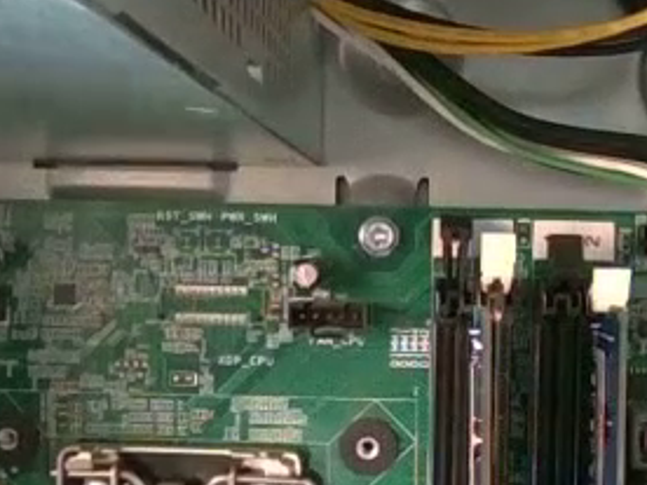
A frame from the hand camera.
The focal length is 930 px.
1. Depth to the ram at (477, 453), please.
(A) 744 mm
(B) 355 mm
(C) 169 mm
(C)
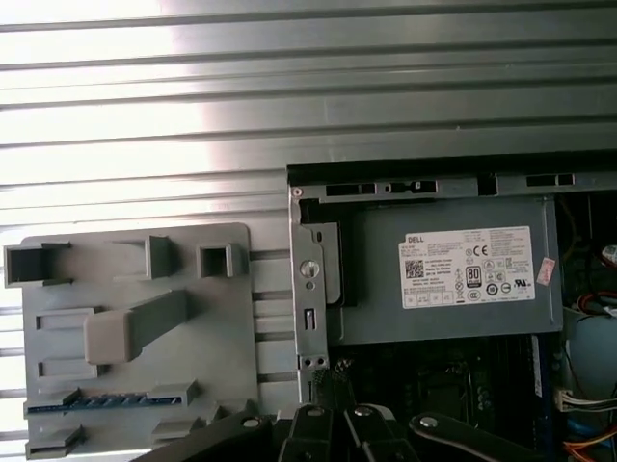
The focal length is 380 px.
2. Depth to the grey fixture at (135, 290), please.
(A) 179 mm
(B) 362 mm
(B)
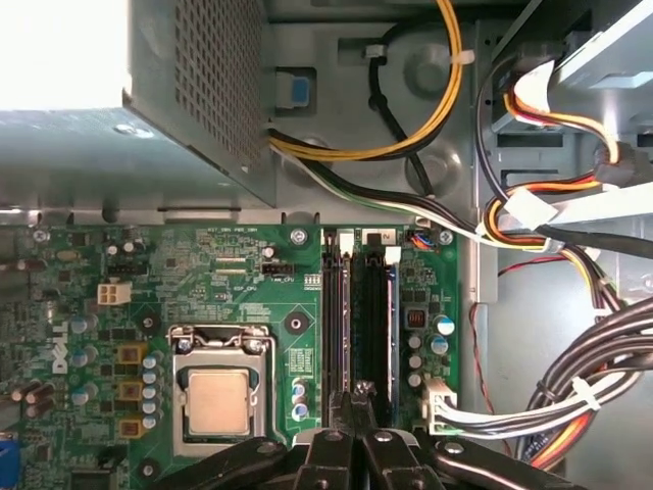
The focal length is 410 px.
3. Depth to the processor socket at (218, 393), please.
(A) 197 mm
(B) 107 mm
(A)
